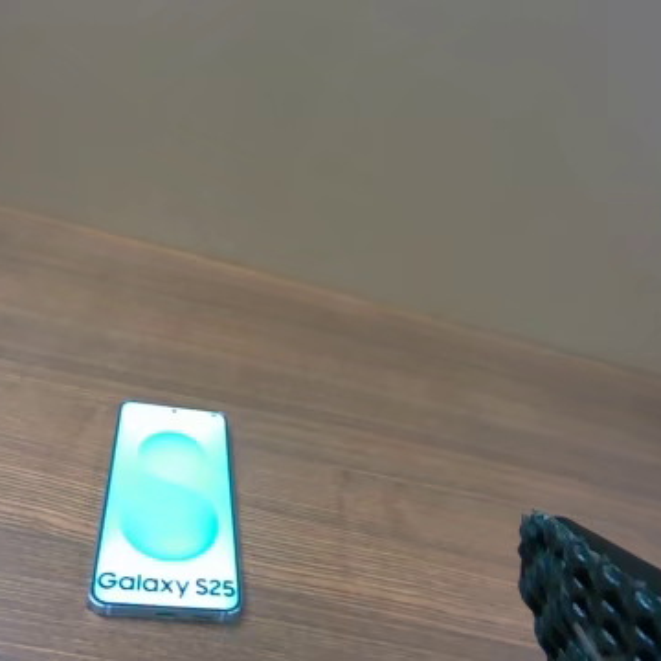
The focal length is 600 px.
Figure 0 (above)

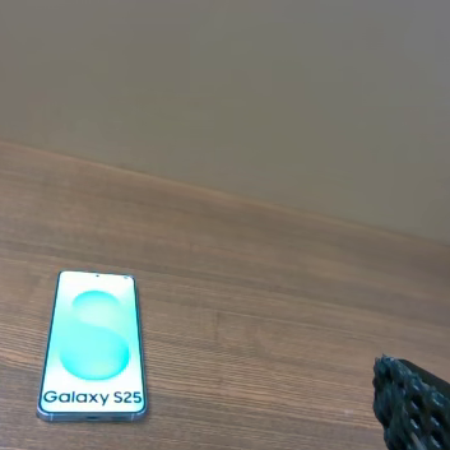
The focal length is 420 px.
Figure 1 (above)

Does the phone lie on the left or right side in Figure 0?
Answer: left
